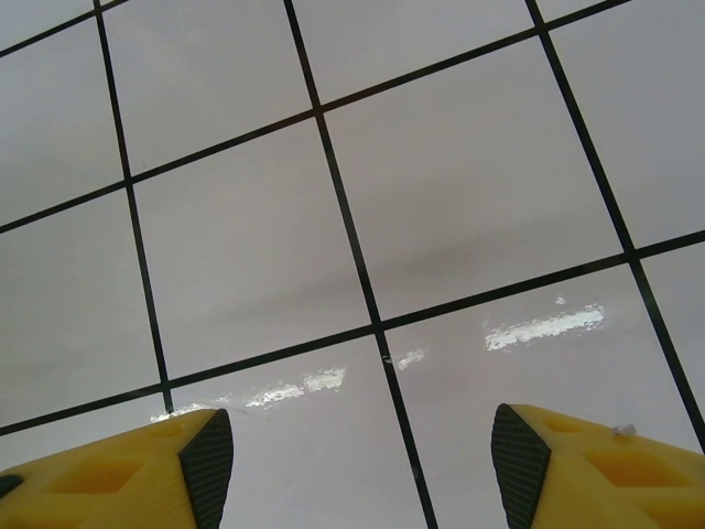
More than 18 in between the camera and point [272, 170]? (Y/N)
N
In this picture, how far from the camera is point [361, 139]? A rough figure will do.
Approximately 7 in
Estimate the distance from the camera to point [684, 69]. A rough figure will do.
Approximately 7 in
Which of point [414, 168] and point [137, 45] is at the front, depth-wise?
Point [414, 168]
